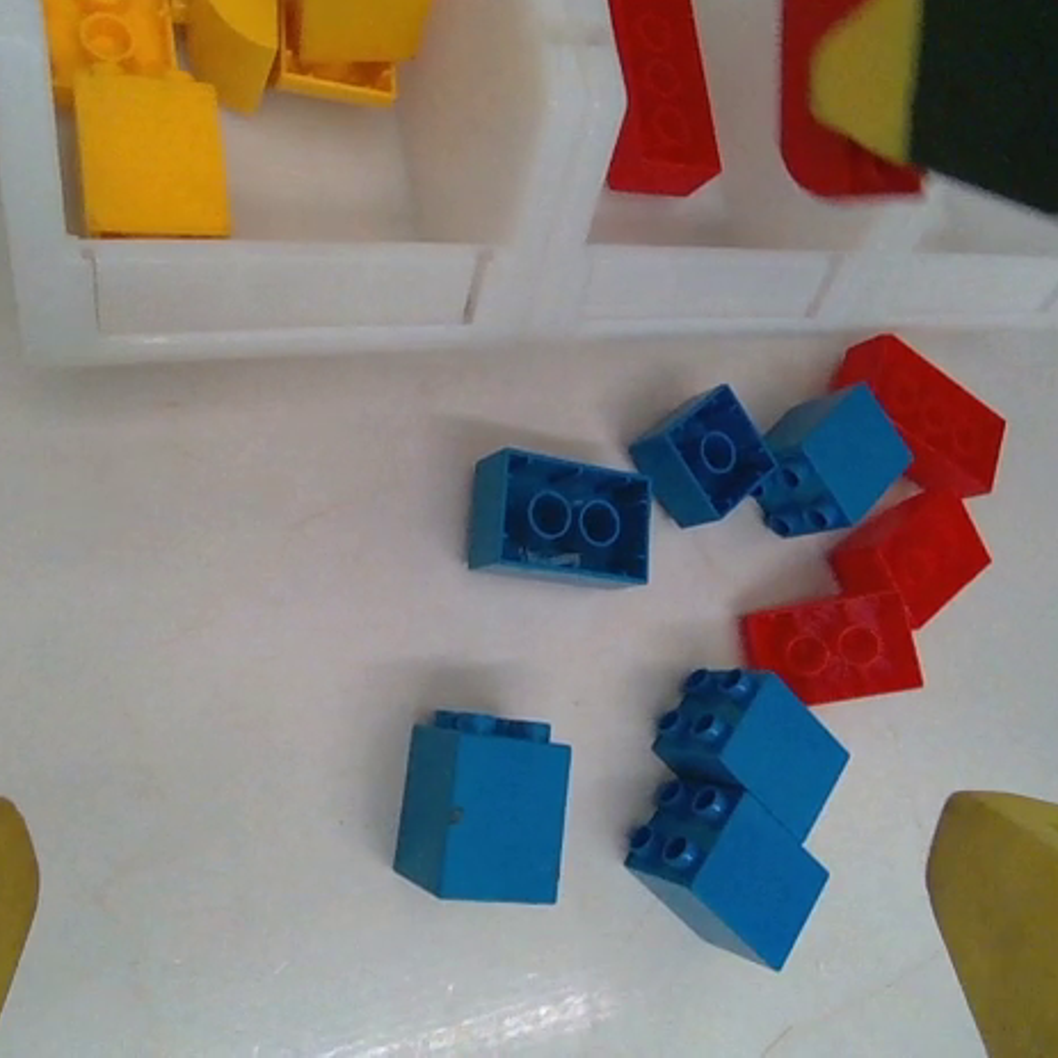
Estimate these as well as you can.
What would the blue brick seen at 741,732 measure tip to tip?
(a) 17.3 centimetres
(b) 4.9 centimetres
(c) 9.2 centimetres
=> b
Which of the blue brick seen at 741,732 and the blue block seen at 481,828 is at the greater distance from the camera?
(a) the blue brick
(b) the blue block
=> a
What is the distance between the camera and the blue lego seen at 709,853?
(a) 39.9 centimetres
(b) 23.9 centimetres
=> b
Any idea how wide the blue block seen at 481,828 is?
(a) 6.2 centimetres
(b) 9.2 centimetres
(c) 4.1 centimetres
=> c
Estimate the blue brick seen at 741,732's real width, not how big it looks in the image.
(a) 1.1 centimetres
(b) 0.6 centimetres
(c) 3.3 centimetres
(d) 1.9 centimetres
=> c
